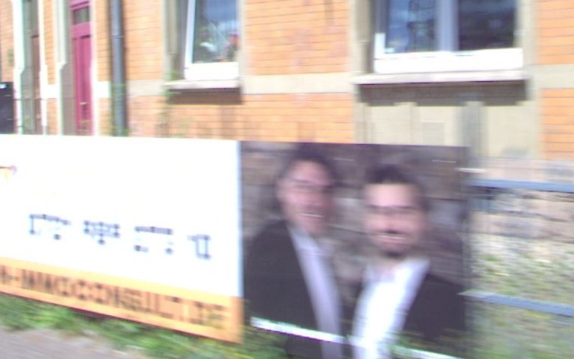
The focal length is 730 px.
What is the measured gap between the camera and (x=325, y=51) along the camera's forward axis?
7.53 metres

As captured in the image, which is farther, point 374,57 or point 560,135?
point 374,57

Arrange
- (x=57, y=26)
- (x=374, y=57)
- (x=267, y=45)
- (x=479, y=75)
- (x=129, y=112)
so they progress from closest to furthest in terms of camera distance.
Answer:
(x=479, y=75) → (x=374, y=57) → (x=267, y=45) → (x=129, y=112) → (x=57, y=26)

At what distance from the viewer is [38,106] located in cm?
1305

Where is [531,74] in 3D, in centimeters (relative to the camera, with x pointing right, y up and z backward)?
(215, 88, -625)

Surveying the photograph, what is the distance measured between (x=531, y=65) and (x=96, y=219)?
393 cm

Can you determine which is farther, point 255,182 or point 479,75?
point 479,75

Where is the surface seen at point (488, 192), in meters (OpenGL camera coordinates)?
(0.83, -0.05, -2.96)

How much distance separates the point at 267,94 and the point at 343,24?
3.99 ft

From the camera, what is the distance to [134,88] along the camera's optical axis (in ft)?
30.6

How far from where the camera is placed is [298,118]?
7.83m

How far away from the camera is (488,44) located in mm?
7061

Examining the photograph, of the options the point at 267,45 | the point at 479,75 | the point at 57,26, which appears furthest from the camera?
the point at 57,26

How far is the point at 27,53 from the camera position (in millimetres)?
13022

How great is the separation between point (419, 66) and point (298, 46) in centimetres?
135

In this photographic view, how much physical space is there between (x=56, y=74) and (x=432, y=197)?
909 centimetres

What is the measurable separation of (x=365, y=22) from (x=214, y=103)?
7.10ft

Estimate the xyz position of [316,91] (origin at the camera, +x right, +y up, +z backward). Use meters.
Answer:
(0.33, 0.89, -7.66)

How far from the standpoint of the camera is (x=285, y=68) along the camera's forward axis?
25.9ft

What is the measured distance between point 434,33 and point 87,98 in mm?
5547

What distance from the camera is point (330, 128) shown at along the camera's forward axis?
300 inches

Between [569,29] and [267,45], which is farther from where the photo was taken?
[267,45]

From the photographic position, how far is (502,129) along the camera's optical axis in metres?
6.52
